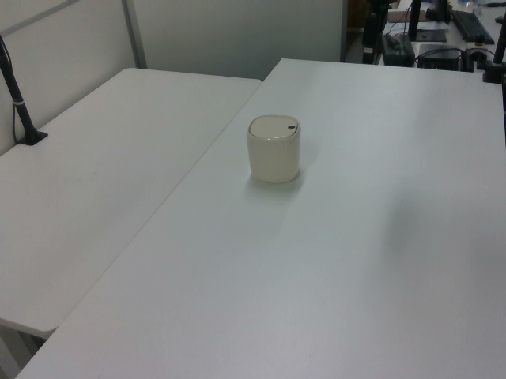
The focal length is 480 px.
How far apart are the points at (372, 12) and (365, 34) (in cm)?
4.8
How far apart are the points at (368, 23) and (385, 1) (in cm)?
5.3
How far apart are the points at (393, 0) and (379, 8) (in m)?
0.028
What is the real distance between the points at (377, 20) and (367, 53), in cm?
7.1
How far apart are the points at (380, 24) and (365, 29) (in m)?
0.045
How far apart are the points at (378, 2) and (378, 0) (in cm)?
0.4
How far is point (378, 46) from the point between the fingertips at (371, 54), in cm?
4.4
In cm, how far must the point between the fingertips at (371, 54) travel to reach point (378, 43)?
4.5
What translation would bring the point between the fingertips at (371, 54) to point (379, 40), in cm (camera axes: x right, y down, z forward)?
2.2, -3.6, 2.0
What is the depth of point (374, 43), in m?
0.924
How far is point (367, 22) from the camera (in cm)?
91.2
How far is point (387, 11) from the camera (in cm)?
96.2
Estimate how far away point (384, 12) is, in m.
0.963
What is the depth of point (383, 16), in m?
0.942
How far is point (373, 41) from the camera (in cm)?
92.4
